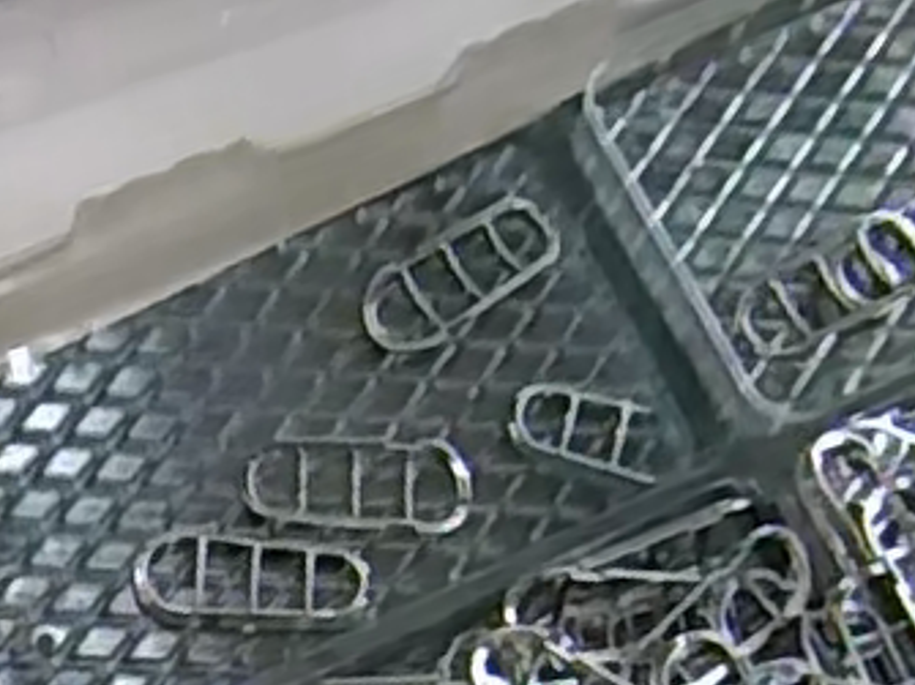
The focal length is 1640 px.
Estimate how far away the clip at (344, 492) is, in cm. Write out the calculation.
Opposite edges: (242, 483), (474, 490)
Physical size ~ 5.5 cm
Size in the image = sqrt((474 - 242)**2 + (490 - 483)**2) = 232 px
Distance from the camera = focal length * physical size / size in the image = 1640 * 5.5 / 232 = 38.9 cm
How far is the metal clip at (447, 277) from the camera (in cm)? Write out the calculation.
Opposite edges: (365, 335), (553, 225)
Physical size ~ 5.3 cm
Size in the image = sqrt((553 - 365)**2 + (335 - 225)**2) = 218 px
Distance from the camera = focal length * physical size / size in the image = 1640 * 5.3 / 218 = 39.9 cm
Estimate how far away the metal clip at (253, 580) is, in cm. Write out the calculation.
Opposite edges: (131, 574), (377, 590)
Physical size ~ 5.7 cm
Size in the image = sqrt((377 - 131)**2 + (590 - 574)**2) = 247 px
Distance from the camera = focal length * physical size / size in the image = 1640 * 5.7 / 247 = 37.8 cm
